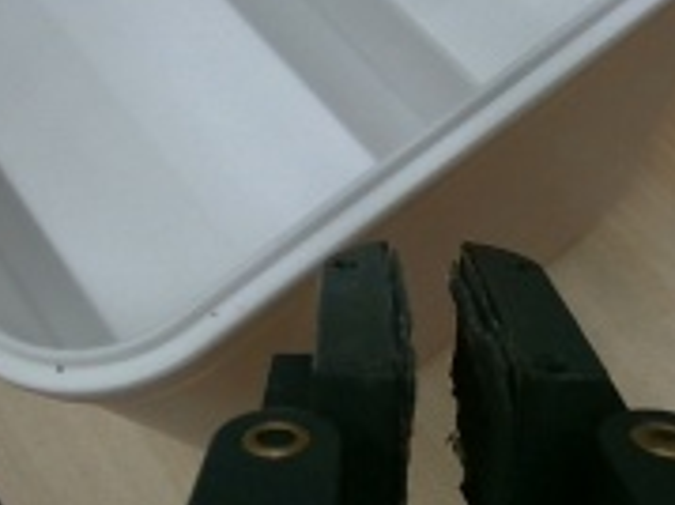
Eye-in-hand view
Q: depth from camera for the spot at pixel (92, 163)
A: 15.0 cm
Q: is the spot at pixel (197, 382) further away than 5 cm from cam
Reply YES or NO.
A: YES
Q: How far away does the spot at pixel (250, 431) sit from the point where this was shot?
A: 7.2 cm
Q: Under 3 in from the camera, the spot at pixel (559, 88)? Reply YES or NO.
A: NO
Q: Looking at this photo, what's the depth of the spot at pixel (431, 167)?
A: 10.3 cm
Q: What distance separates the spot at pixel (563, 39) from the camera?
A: 11.6 cm
